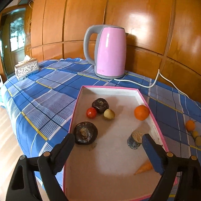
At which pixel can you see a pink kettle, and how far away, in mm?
(110, 51), 351 mm

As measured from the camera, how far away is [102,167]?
0.454 feet

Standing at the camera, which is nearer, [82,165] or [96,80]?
[82,165]

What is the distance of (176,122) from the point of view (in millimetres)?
236

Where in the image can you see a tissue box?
[27, 68]

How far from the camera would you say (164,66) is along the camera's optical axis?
1.390ft

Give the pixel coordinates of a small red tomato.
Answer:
(91, 112)

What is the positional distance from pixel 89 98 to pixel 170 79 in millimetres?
476

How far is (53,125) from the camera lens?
20.6 centimetres

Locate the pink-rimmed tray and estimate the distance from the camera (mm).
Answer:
[157, 126], 180 mm

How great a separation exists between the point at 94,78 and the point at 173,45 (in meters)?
0.46

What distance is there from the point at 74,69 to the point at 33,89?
256 mm

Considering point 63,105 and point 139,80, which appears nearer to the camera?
point 63,105

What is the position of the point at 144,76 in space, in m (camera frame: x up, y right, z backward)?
(0.150, 0.261, -0.514)

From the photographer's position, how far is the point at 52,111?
9.56 inches

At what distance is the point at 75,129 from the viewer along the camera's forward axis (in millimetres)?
176

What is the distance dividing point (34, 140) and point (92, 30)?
1.374 ft

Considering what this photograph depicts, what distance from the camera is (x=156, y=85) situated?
425mm

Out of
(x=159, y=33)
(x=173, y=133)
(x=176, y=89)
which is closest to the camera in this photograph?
(x=173, y=133)

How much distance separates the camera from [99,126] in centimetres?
21.3

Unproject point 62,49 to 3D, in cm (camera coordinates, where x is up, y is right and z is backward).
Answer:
(45.5, -34.1, -70.8)

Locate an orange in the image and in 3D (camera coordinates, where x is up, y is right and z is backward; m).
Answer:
(141,112), at (-0.029, 0.099, -0.215)

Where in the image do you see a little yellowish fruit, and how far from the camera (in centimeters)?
(108, 114), 21.6 centimeters
